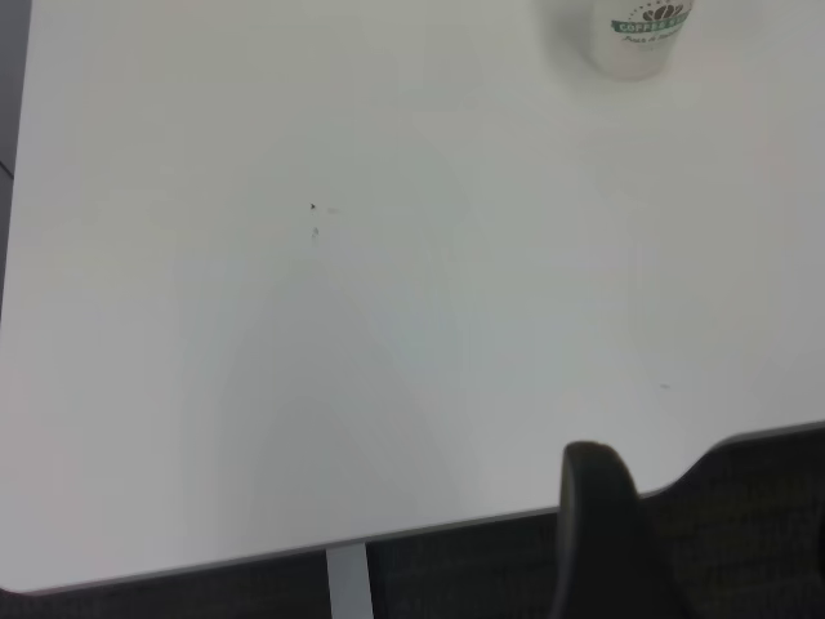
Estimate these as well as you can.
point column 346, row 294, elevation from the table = 0.000 m.
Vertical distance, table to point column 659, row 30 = 0.048 m.
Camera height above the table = 0.481 m.
